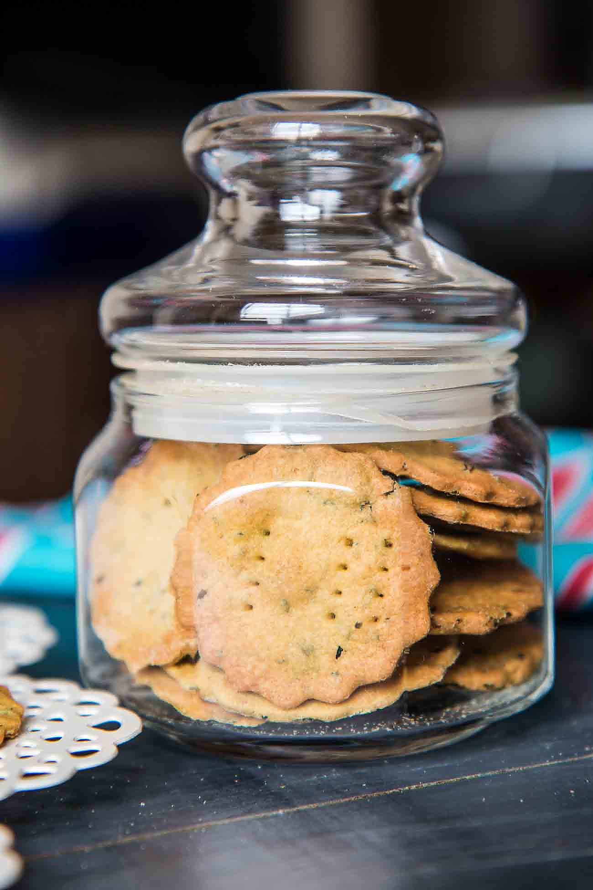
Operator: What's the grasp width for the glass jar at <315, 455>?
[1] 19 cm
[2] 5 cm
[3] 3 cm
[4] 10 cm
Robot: [4]
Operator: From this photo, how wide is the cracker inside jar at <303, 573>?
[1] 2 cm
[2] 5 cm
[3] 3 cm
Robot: [2]
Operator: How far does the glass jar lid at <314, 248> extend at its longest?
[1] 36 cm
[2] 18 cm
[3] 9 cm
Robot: [3]
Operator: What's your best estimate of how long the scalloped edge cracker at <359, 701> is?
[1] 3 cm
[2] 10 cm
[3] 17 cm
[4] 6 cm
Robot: [4]
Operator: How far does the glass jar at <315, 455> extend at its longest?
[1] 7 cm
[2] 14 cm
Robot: [2]
